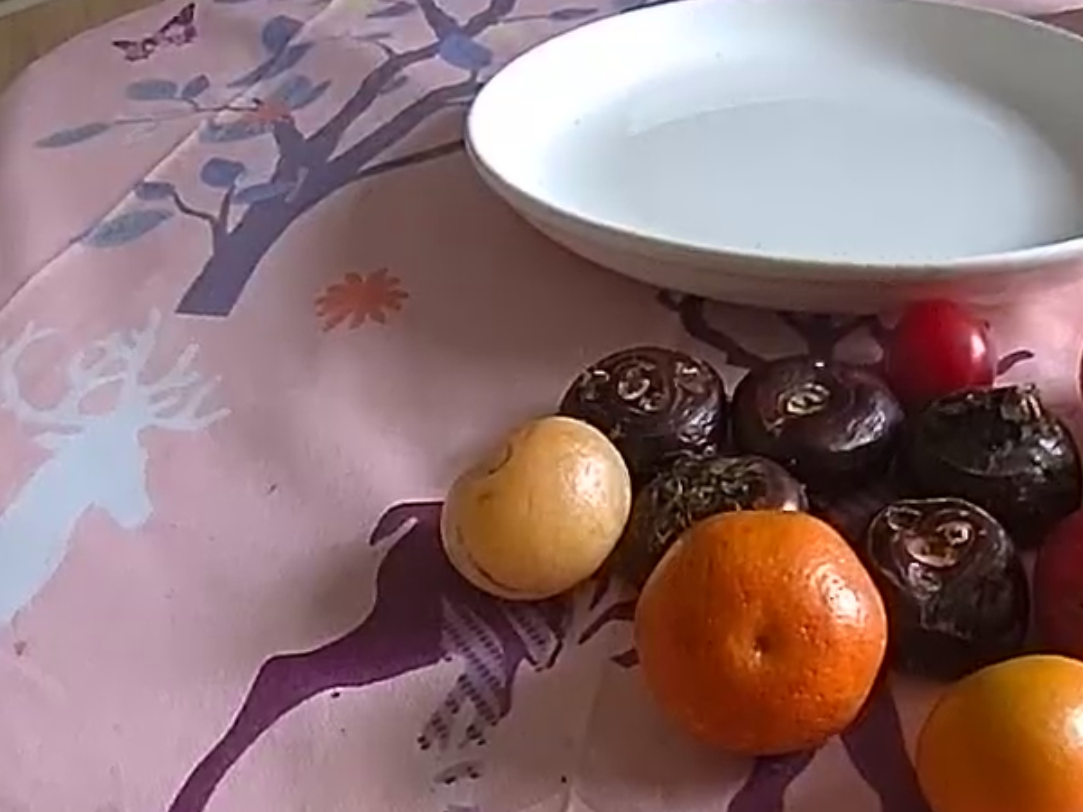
Considering only the image's vertical axis, the way the empty white plate at column 825, row 148 lies from the pale yellow fruit at column 536, row 504 is up.
Compared with the pale yellow fruit at column 536, row 504, the empty white plate at column 825, row 148 sits to the right in the photo.
Pushing the empty white plate at column 825, row 148 to the pale yellow fruit at column 536, row 504 moves it, in depth from the camera, closer
